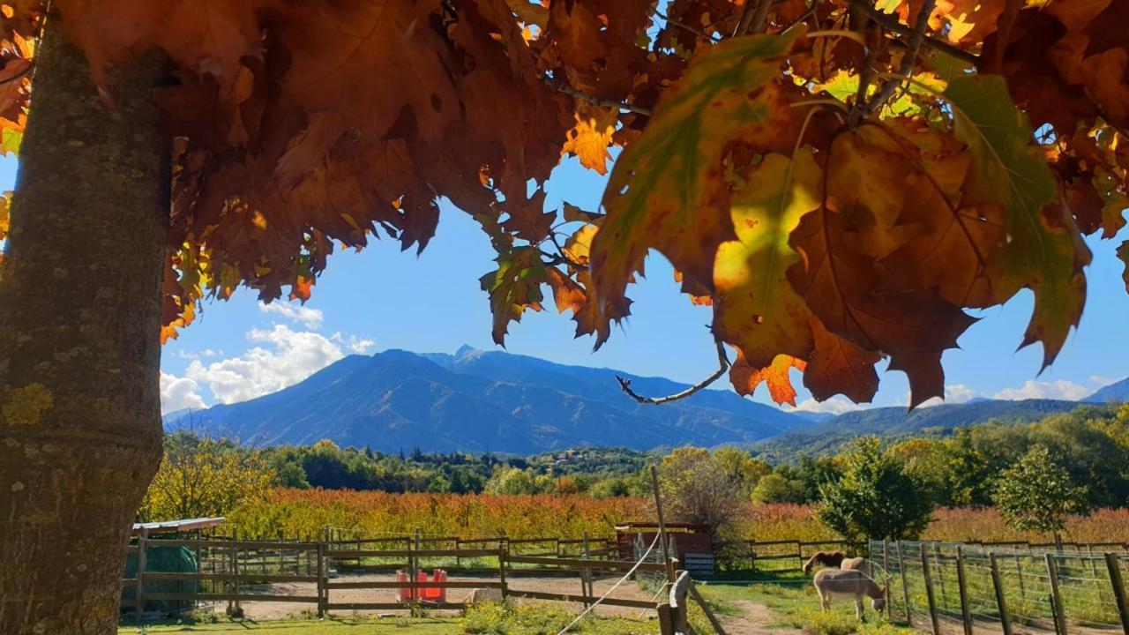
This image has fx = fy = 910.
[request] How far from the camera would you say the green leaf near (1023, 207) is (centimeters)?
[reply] 50.8
